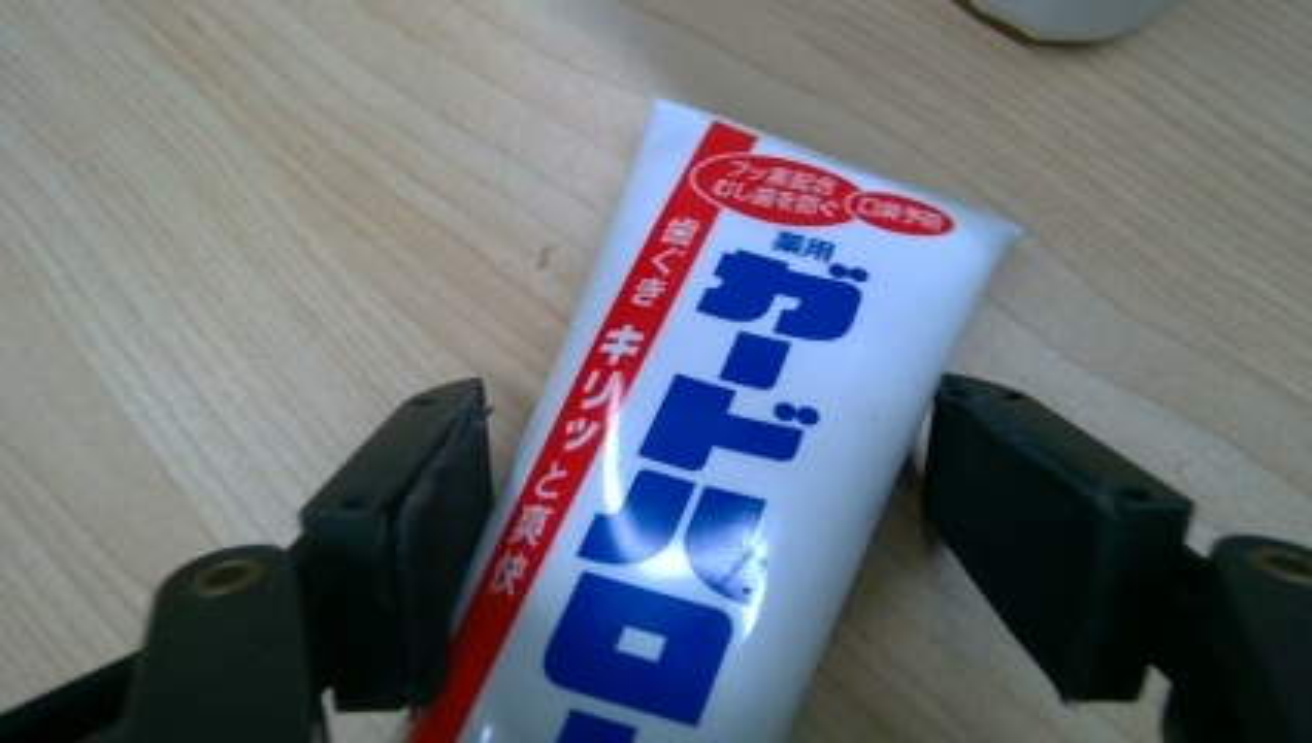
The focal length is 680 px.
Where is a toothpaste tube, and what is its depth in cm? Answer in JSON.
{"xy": [790, 277], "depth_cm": 9.4}
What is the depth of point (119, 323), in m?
0.112
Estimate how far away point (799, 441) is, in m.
0.087
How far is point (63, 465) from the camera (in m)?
0.107
